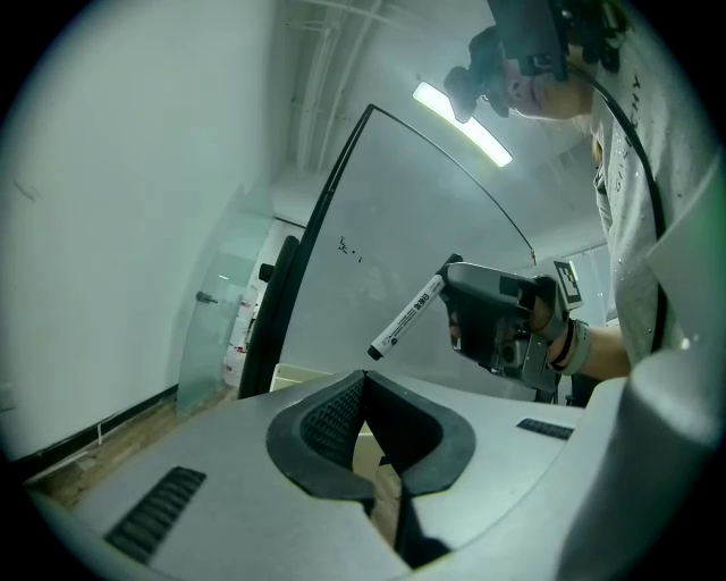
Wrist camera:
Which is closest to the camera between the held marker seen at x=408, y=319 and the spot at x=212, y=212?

The held marker seen at x=408, y=319 is the nearer one.

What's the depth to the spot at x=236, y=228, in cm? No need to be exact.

The spot at x=236, y=228 sits about 163 centimetres away.

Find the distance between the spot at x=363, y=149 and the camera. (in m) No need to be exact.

Depth: 0.34 metres.

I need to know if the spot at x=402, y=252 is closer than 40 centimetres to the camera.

Yes

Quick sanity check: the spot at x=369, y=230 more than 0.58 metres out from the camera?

No

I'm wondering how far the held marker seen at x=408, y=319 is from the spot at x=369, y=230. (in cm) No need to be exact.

roughly 19 centimetres

